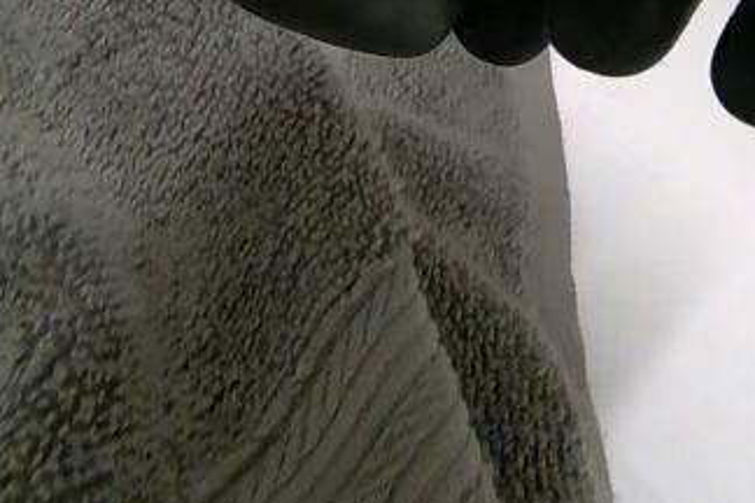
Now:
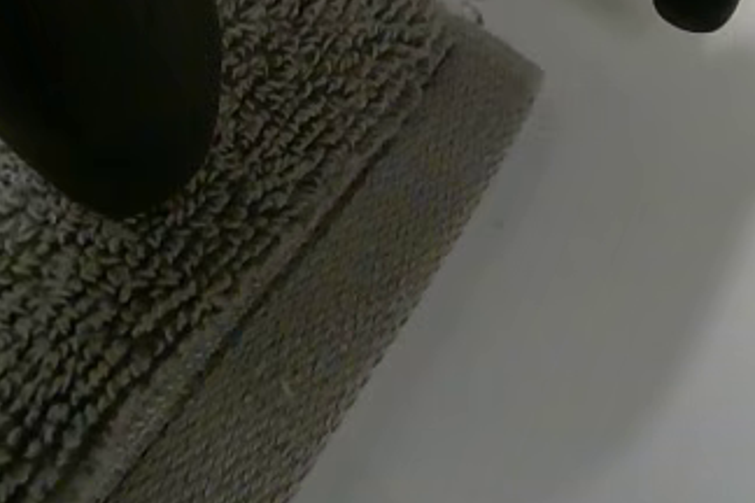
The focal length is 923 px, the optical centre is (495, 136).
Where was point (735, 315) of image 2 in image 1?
out of view
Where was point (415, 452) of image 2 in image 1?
[642, 450]
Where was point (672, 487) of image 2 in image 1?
out of view
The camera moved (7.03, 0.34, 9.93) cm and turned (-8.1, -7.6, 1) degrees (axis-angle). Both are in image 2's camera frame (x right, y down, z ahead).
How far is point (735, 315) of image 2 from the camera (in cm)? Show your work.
In image 1: out of view, so can't triangulate
Depth ≈ 13.8 cm
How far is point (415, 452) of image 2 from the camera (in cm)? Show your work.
In image 1: (642, 450)
Lens distortion: small
Without the rotation = (642, 450) rotated by (8.1, 7.6, -1) degrees = (768, 314)
Parallax in x = 768 - 415 = 353 px
Pixels from centre = 768 - 495 = 273 px
Depth = (focal length * move right - pixels from centre * move ahead) / parallax = (923 * 7.03 - 273 * 9.93) / 353 = (6488.69 - 2710.89) / 353 = 3777.8 / 353 = 10.7 cm
